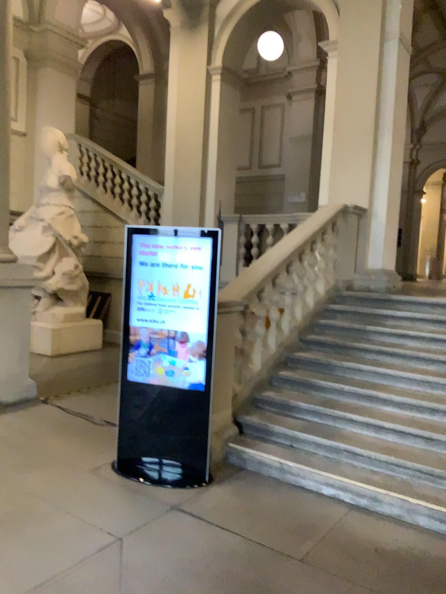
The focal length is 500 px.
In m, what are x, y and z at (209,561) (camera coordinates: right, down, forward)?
(-0.08, 1.41, 2.63)

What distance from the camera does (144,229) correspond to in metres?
3.69

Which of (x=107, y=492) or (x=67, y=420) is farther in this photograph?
(x=67, y=420)

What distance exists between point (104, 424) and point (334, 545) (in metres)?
2.46

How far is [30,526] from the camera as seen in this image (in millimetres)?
2855

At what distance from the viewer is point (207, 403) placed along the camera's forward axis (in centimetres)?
365

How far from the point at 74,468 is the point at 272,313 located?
2.21 meters

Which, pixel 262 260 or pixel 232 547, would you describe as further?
pixel 262 260

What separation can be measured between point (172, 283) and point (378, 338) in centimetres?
235

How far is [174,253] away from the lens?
3.60 meters

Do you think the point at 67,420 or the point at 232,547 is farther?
the point at 67,420

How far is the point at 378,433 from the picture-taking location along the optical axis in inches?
148

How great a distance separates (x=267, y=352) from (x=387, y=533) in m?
2.04

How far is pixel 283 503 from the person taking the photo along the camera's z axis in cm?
330

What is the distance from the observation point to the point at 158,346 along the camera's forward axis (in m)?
3.67

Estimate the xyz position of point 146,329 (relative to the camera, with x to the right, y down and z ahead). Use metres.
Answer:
(-0.57, 0.25, 3.69)

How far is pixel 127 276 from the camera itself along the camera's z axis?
369cm

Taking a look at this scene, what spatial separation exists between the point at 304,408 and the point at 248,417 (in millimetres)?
484

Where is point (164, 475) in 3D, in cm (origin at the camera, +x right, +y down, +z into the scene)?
(-42, 128, 354)

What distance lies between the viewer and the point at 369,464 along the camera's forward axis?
355 centimetres

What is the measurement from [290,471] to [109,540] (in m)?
1.40

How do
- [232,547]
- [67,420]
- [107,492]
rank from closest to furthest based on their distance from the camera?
[232,547], [107,492], [67,420]

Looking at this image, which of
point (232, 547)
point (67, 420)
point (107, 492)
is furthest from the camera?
point (67, 420)
